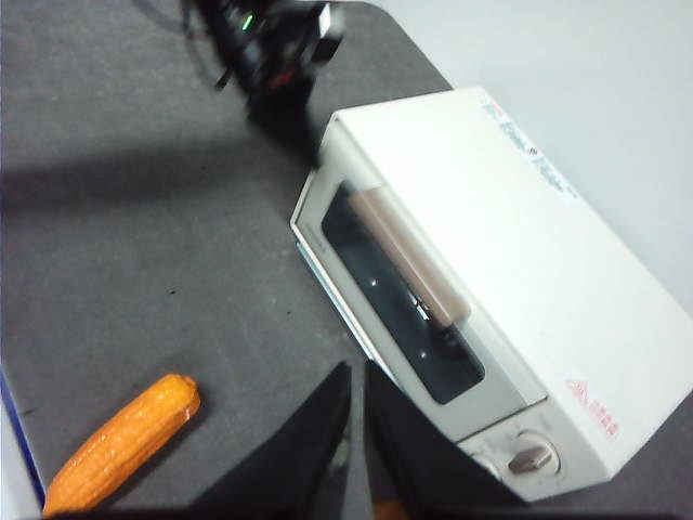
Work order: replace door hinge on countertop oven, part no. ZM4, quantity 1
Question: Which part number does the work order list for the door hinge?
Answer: ZM4

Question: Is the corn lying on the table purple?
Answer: No, it's orange.

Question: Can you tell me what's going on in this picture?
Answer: A white toy-like oven with a dark window sits on a dark grey surface near an orange ear of corn, with dark gripper fingers at the bottom edge and a blurry dark device at the top.

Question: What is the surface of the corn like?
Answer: Bumpy, with rows of kernels

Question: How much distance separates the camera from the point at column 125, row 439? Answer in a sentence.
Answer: As far as I can tell, the point at column 125, row 439 is 37.9 centimeters from the camera.

